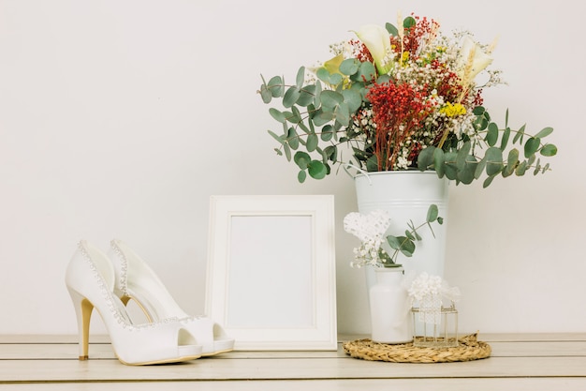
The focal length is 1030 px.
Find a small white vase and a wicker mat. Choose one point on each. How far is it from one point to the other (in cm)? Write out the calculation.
Small white vase: at (389, 308), depth ≈ 152.8 cm
Wicker mat: at (417, 353), depth ≈ 146.4 cm
Offset in the image plane ≈ 6.7 cm
Depth offset = 152.8 − 146.4 = 6.4 cm
Straight-line distance = √(offset in the image plane² + depth offset²) = √(6.7² + 6.4²) = 9.3 cm
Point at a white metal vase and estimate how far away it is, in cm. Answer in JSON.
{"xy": [406, 209], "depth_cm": 161.5}
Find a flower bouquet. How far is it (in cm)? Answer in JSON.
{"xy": [402, 109], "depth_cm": 153.7}
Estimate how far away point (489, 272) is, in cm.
185.8
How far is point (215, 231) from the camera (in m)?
1.680
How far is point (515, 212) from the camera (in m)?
1.871
